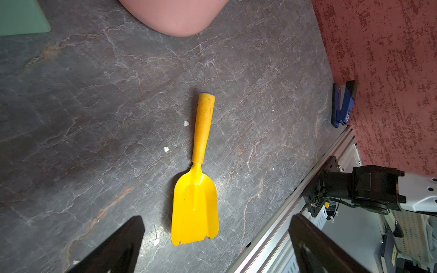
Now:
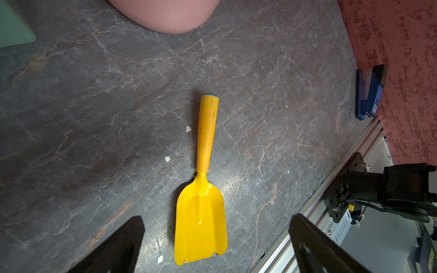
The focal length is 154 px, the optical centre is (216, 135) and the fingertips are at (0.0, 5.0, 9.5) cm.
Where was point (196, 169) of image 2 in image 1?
[193, 160]
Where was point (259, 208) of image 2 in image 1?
[246, 200]
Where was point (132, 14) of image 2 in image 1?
[140, 16]
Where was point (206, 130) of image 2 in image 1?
[202, 125]
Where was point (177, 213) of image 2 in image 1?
[173, 200]
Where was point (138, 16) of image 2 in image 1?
[146, 18]
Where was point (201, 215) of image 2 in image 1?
[195, 202]
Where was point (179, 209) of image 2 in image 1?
[175, 196]
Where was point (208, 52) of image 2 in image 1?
[206, 56]
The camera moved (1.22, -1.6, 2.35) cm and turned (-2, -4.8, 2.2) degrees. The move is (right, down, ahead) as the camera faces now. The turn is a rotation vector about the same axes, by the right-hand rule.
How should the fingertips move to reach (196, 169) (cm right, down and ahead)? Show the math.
Same point in image 1: (193, 160)
Lens distortion: small
With the camera's turn undone = (193, 160) rotated by (2, 4.8, -2.2) degrees = (207, 155)
Disparity in y = 155 - 169 = -14 px
Pixels from centre = 155 - 135 = 20 px
Depth = (focal length * move down - pixels from centre * move ahead) / disparity = (154 * (-1.6) - 20 * 2.35) / (-14) = (-246.4 - 47) / (-14) = -293.4 / (-14) = 21.0 cm
Right of the camera: about -2.7 cm
Down from the camera: about 4.3 cm
From the fingertips = (right, down, depth) - fingertips = (-2.7, 4.3, 21.0) - (0.0, 5.0, 9.5) = (-2.7, -0.7, 11.5) cm
Between the fingers? no
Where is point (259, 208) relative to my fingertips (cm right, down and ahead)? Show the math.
Same point in image 1: (246, 200)
Lens distortion: small
With the camera's turn undone = (246, 200) rotated by (2, 4.8, -2.2) degrees = (262, 194)
Disparity in y = 194 - 208 = -14 px
Pixels from centre = 194 - 135 = 59 px
Depth = (focal length * move down - pixels from centre * move ahead) / disparity = (154 * (-1.6) - 59 * 2.35) / (-14) = (-246.4 - 138.65) / (-14) = -385.05 / (-14) = 27.5 cm
Right of the camera: about 7.6 cm
Down from the camera: about 12.3 cm
From the fingertips = (right, down, depth) - fingertips = (7.6, 12.3, 27.5) - (0.0, 5.0, 9.5) = (7.6, 7.3, 18.0) cm
Between the fingers? no
